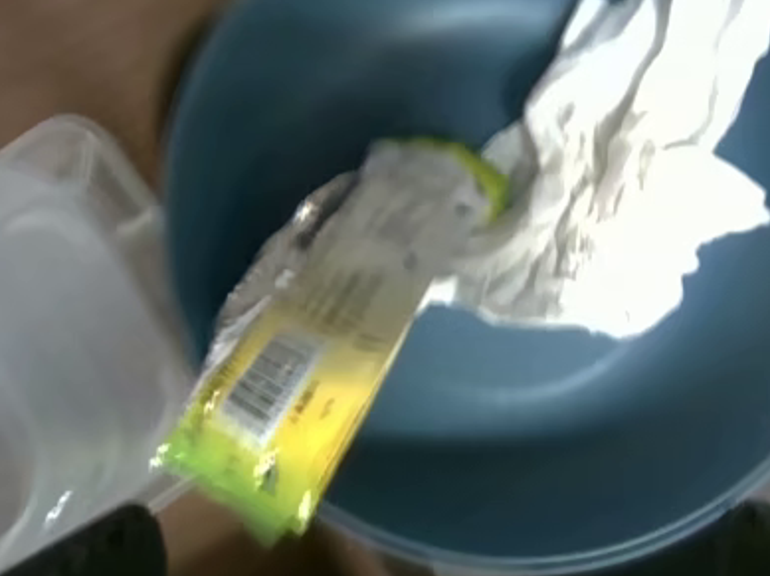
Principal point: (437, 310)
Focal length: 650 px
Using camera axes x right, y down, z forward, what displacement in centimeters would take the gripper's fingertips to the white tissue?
(5.8, -6.9, 9.6)
